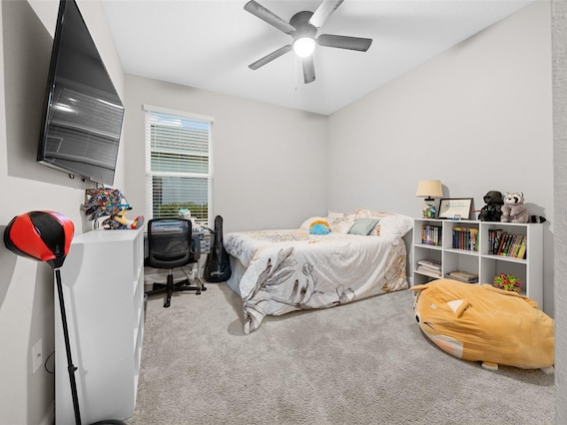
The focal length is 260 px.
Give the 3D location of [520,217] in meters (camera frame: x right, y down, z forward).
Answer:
(2.02, 0.05, 2.27)

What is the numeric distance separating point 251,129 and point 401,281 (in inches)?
123

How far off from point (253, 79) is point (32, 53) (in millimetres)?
2773

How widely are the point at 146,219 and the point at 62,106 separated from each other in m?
2.59

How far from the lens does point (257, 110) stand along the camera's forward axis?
4.20m

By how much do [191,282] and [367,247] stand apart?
90.7 inches

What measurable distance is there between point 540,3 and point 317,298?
325cm

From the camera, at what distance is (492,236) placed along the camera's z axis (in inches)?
98.6

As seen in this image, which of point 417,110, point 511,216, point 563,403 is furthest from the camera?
point 417,110

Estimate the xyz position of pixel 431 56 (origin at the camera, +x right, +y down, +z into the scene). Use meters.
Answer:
(1.76, -1.86, 3.12)

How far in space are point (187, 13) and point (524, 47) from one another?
10.1ft

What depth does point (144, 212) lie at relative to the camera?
343 cm

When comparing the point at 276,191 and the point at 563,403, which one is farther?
the point at 276,191

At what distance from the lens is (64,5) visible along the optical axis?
110cm

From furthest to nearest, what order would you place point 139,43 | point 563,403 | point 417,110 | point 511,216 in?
point 417,110 > point 139,43 > point 511,216 > point 563,403

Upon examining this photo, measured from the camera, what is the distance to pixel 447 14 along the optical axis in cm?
245

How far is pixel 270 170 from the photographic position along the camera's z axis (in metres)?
4.35

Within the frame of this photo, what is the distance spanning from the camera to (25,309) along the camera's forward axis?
3.33ft

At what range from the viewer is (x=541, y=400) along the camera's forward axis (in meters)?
1.44

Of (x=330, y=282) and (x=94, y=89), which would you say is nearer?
(x=94, y=89)

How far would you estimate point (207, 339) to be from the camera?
1.99 m

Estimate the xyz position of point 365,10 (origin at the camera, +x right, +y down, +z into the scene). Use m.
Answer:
(0.74, -1.83, 2.34)

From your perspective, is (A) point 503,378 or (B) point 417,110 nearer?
(A) point 503,378
